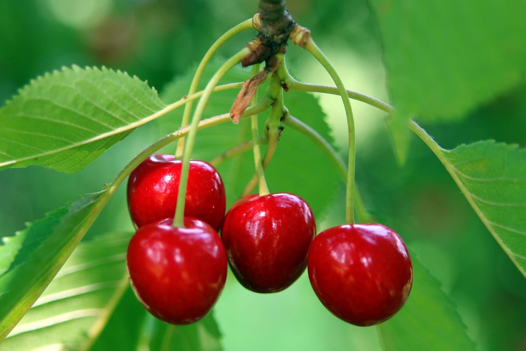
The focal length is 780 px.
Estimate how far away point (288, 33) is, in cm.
18.2
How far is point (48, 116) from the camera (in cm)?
16.8
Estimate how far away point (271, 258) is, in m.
0.176
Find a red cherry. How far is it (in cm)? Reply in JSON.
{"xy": [177, 269], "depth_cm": 15.8}
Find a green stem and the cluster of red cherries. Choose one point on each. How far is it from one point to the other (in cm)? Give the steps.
Green stem: pixel (351, 124), depth ≈ 18.1 cm
Cluster of red cherries: pixel (253, 249), depth ≈ 17.6 cm
Difference in the image plane ≈ 3.6 cm
Depth difference = 18.1 − 17.6 = 0.5 cm
Straight-line distance = √(difference in the image plane² + depth difference²) = √(3.6² + 0.5²) = 3.6 cm
